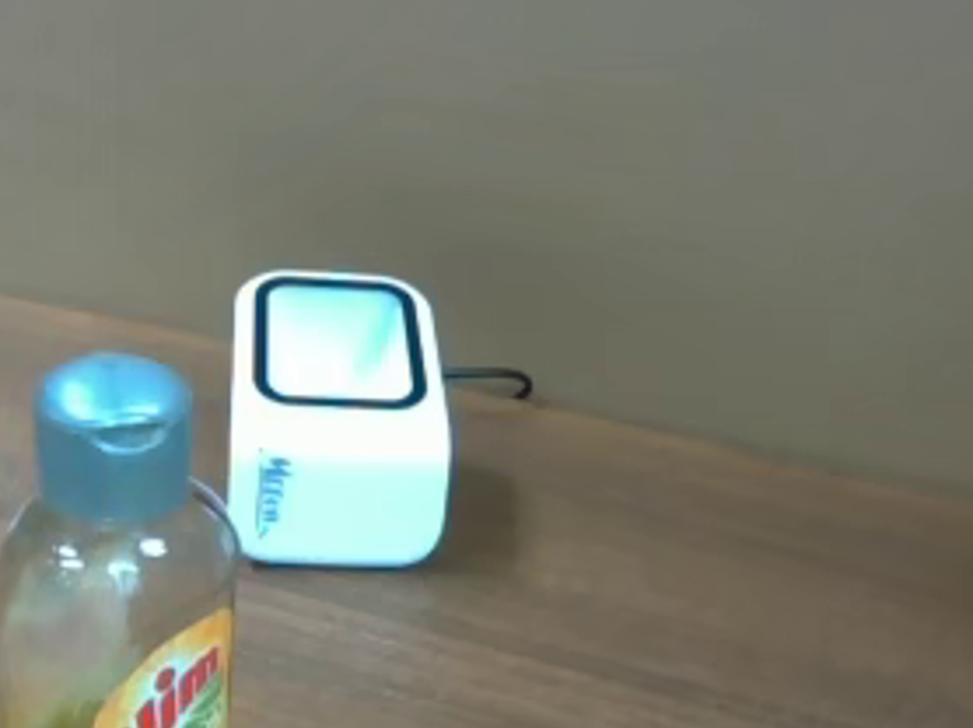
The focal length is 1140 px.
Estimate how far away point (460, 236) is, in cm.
61.9
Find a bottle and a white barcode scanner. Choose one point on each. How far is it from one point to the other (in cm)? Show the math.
Bottle: pixel (113, 575), depth: about 22.9 cm
White barcode scanner: pixel (337, 481), depth: about 45.5 cm
Offset in the image plane: about 4.0 cm
Depth offset = 45.5 - 22.9 = 22.6 cm
Distance = sqrt(offset in the image plane^2 + depth offset^2) = sqrt(4.0^2 + 22.6^2) = 23.0 cm
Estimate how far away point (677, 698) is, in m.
0.414
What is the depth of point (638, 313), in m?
0.605
